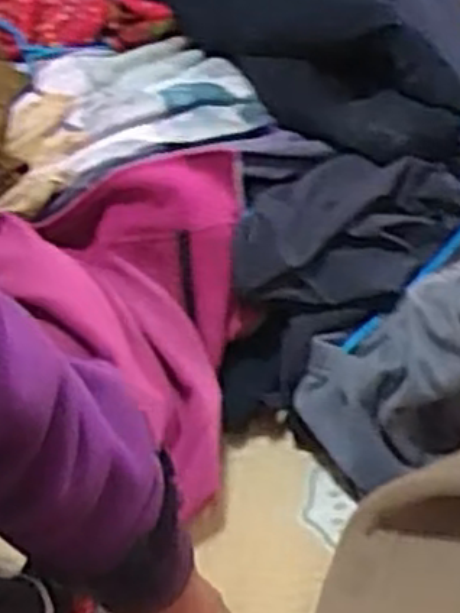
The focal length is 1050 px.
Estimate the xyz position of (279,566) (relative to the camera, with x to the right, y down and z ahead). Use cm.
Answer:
(3.4, 17.9, 71.9)

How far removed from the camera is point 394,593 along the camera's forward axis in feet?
2.218

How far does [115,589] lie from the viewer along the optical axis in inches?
21.24

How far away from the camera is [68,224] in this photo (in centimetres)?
81.0

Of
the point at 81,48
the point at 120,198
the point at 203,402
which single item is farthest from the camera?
the point at 81,48

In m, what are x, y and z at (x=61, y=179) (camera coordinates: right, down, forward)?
(-0.132, -0.099, 0.830)

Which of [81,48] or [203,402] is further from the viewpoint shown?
[81,48]

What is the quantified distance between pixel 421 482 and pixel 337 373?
0.108m

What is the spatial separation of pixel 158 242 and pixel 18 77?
23.4cm

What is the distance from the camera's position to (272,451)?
781 mm

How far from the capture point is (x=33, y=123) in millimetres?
890

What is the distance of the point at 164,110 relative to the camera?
2.908 ft

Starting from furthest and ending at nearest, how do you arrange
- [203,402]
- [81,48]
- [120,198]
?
[81,48] > [120,198] > [203,402]

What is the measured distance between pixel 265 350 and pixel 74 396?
1.066 feet

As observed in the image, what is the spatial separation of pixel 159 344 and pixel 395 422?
173mm

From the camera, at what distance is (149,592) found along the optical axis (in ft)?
1.781

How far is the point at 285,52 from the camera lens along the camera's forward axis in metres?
0.930

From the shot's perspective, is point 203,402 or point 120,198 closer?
point 203,402

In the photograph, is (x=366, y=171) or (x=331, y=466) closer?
(x=331, y=466)

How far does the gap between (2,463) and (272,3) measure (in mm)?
602

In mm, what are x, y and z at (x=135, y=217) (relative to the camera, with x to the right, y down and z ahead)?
(-70, -66, 785)

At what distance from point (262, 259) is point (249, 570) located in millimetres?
219

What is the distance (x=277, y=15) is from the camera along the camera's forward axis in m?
0.914
